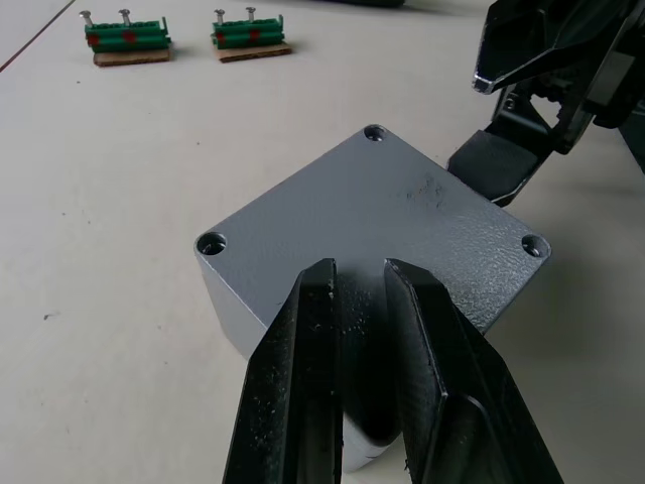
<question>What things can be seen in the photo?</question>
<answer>A grey box, black grippers, green parts with screws, a pale table</answer>
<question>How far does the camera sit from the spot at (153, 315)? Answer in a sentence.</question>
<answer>The depth of the spot at (153, 315) is 15 cm.</answer>
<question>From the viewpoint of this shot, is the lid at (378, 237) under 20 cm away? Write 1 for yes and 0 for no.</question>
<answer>1</answer>
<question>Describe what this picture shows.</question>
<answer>Black gripper fingers are positioned over a grey box on a pale surface, with another black gripper beside it and two green parts with screws in the background.</answer>
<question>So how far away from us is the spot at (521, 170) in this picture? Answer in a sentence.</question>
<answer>In camera coordinates, the spot at (521, 170) has a depth of 15 cm.</answer>
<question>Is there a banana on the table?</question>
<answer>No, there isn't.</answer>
